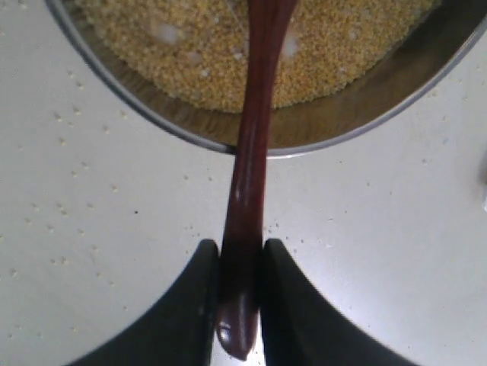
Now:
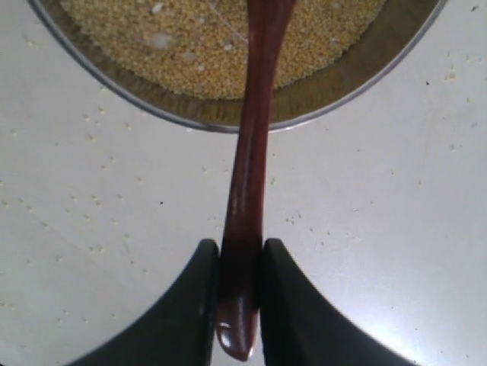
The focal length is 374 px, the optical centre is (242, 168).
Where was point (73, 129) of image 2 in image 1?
[41, 130]
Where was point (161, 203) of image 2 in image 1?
[136, 212]
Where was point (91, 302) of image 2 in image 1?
[48, 317]
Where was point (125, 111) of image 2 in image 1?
[105, 113]
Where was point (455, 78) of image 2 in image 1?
[436, 97]
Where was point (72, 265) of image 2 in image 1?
[29, 279]
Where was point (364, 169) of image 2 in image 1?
[343, 180]
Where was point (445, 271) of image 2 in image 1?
[402, 274]
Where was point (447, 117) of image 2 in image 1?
[423, 133]
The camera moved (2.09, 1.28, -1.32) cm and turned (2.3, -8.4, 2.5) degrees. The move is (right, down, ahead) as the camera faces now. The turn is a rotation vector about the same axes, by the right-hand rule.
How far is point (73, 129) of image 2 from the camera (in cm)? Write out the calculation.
In image 1: (41, 130)
Lens distortion: small
With the camera's turn undone = (41, 130) rotated by (-2.3, 8.4, -2.5) degrees = (106, 154)
Disparity in x = 106 − 73 = 33 px
Pixels from centre = 106 − 242 = -136 px
Depth = (focal length × move right − pixels from centre × move ahead) ÷ disparity = (374 × 2.09 − (-136) × (-1.32)) ÷ 33 = (781.66 − 179.52) ÷ 33 = 602.14 ÷ 33 = 18.2 cm
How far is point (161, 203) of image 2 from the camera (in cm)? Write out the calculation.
In image 1: (136, 212)
Lens distortion: small
With the camera's turn undone = (136, 212) rotated by (-2.3, 8.4, -2.5) degrees = (195, 229)
Disparity in x = 195 − 161 = 34 px
Pixels from centre = 195 − 242 = -47 px
Depth = (focal length × move right − pixels from centre × move ahead) ÷ disparity = (374 × 2.09 − (-47) × (-1.32)) ÷ 34 = (781.66 − 62.04) ÷ 34 = 719.62 ÷ 34 = 21.2 cm
